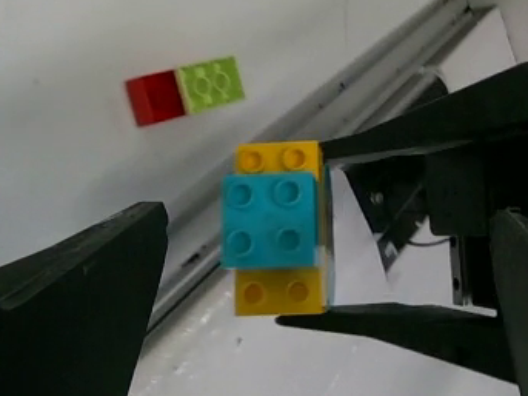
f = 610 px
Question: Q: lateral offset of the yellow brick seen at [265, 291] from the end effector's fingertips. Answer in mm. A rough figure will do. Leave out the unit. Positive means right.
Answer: -24

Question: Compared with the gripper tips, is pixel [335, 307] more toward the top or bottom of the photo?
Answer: bottom

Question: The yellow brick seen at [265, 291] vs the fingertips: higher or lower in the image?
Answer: lower

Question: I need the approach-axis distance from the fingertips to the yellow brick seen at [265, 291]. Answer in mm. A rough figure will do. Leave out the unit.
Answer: 17

